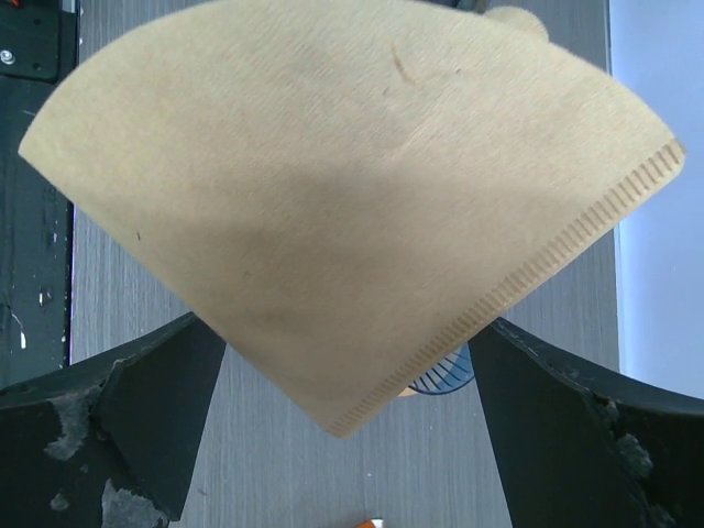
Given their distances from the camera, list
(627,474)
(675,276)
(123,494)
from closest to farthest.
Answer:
(627,474) < (123,494) < (675,276)

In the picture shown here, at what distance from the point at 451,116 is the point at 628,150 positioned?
3.5 centimetres

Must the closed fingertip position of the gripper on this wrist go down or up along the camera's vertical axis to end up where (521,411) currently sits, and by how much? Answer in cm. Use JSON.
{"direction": "down", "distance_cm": 1.8}

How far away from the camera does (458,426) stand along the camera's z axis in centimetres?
52.5

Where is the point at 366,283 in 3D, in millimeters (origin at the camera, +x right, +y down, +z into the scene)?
(3, 4, 98)

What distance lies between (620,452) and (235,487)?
43.6cm

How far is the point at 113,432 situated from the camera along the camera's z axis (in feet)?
0.27

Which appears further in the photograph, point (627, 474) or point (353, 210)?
point (353, 210)

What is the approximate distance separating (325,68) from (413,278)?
1.88 inches

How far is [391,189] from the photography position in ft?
0.29

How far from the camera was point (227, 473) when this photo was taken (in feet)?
1.39

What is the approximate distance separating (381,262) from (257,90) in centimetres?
4.3

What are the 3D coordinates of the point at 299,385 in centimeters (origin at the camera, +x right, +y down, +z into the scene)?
(-1.4, 3.2, 11.1)

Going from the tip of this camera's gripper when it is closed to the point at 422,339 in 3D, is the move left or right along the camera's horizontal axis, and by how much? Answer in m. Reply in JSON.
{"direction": "right", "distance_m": 0.020}

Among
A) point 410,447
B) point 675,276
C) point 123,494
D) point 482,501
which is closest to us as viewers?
point 123,494

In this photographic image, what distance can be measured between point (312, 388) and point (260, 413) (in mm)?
357

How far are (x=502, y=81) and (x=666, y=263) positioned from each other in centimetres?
67.1

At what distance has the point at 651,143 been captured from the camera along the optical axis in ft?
0.27

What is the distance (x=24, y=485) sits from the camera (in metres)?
0.06

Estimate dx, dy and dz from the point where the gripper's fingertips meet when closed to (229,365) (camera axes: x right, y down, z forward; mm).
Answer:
(-121, 84, 279)

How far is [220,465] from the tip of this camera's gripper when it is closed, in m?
0.35

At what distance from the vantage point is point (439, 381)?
0.31 metres

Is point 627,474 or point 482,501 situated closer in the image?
point 627,474

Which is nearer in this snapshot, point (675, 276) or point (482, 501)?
point (482, 501)

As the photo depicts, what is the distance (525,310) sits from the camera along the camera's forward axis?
57.4 centimetres

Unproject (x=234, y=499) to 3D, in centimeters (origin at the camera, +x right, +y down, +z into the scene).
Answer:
(-11.8, 23.4, 42.3)

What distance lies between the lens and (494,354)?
0.405ft
